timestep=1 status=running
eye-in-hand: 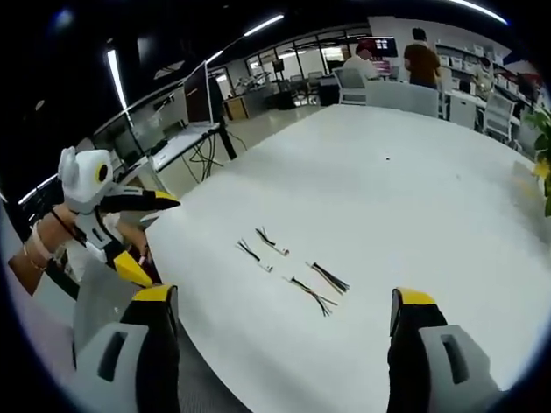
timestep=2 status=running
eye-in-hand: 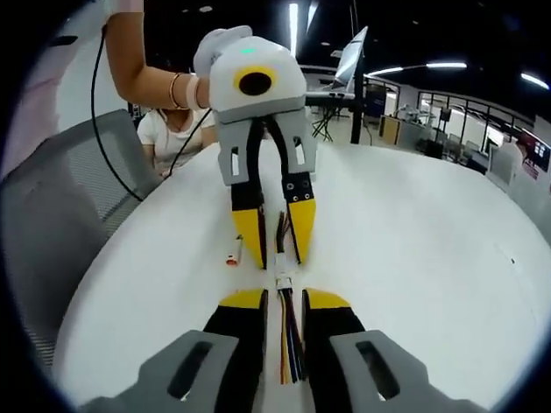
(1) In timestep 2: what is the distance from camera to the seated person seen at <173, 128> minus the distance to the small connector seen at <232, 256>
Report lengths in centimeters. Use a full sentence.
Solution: The distance from the camera to the seated person seen at <173, 128> exceeds that to the small connector seen at <232, 256> by 52.8 cm.
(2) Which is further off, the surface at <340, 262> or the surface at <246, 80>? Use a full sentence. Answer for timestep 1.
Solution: Checking the surface at <340, 262> against the surface at <246, 80>, the farther from the camera turns out to be the surface at <246, 80>.
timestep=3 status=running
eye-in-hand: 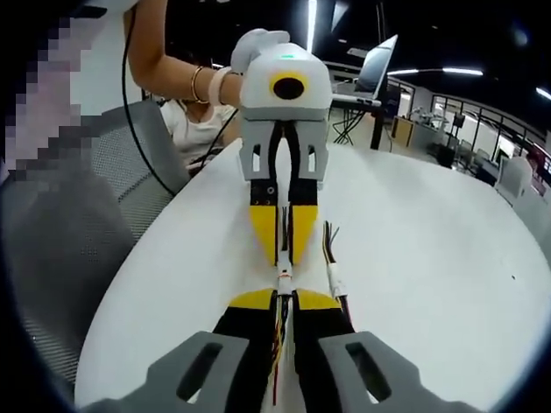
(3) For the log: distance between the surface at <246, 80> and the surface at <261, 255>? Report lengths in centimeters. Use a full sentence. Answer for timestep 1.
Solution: Taking depth into account, the surface at <246, 80> and the surface at <261, 255> are 570.3 cm apart.
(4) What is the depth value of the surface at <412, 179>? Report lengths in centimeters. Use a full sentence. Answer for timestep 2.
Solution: In camera coordinates, the surface at <412, 179> has a depth of 30.6 cm.
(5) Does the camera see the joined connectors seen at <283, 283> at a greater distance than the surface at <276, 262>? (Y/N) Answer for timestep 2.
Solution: N
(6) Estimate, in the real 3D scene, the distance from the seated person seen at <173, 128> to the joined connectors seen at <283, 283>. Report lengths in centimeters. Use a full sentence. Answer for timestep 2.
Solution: Going straight from the seated person seen at <173, 128> to the joined connectors seen at <283, 283> covers 82.3 cm.
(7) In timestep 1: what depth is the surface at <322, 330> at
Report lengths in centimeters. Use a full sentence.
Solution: The surface at <322, 330> lies at roughly 19.4 cm from the camera.
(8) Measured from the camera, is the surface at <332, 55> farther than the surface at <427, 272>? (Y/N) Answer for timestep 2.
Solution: Y
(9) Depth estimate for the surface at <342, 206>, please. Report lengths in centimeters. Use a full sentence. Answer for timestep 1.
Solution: The distance from the camera to the surface at <342, 206> is 34.9 cm.
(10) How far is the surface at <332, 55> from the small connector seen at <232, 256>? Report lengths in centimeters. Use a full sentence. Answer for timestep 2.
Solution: The Euclidean distance from the surface at <332, 55> to the small connector seen at <232, 256> measures 621.9 cm.
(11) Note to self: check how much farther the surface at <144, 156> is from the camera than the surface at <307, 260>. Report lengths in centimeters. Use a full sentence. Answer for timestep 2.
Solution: The range offset of the surface at <144, 156> beyond the surface at <307, 260> is 11.9 cm.
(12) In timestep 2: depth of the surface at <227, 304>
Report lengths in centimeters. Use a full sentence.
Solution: The distance from the camera to the surface at <227, 304> is 8.9 cm.
